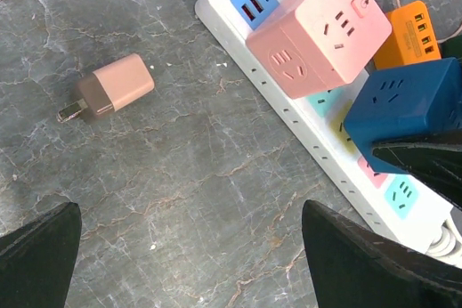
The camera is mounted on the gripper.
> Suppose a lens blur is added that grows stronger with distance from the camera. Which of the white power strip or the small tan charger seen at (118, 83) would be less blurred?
the small tan charger
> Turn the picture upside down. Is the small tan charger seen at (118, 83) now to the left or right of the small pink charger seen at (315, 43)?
right
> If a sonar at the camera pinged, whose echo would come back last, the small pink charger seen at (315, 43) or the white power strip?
the white power strip
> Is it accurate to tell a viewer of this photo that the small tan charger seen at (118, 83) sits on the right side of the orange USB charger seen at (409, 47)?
no
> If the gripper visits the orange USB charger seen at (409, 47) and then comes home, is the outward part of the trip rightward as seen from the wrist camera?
yes
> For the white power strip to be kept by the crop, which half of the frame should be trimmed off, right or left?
left
